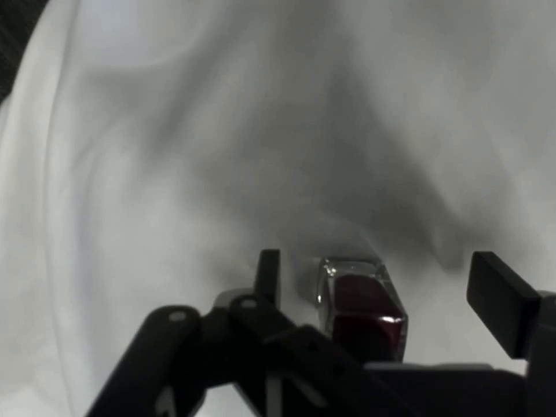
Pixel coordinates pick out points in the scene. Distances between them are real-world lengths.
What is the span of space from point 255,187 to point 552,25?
122 mm

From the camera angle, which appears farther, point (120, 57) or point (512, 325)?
point (120, 57)

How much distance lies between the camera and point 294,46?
0.500ft

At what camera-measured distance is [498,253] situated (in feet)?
0.57

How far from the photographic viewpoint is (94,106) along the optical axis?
15.7 cm

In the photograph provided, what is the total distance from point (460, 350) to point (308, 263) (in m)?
0.08

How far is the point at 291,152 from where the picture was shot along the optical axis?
164 mm

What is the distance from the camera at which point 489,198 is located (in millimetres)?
166

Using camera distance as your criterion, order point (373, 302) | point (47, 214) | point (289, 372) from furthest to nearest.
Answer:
point (47, 214) > point (373, 302) > point (289, 372)

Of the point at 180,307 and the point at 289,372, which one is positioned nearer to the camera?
the point at 289,372

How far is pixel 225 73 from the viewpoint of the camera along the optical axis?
6.14 inches

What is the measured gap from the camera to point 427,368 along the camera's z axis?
0.311 feet

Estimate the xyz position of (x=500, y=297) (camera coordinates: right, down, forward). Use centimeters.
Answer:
(7.0, 2.8, 13.0)

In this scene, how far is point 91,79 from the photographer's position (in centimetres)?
15.4

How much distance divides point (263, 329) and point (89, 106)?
10.5cm

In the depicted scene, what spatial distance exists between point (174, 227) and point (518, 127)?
0.14 m

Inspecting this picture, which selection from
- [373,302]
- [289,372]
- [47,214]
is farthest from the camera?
[47,214]

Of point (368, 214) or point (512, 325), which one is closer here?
point (512, 325)

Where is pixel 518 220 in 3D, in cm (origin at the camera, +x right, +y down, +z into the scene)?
(9.8, 0.5, 16.8)

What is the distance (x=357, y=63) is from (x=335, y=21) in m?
0.02

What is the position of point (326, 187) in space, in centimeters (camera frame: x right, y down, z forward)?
(2.0, -0.8, 16.8)

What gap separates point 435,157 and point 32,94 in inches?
5.96

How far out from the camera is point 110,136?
162 mm
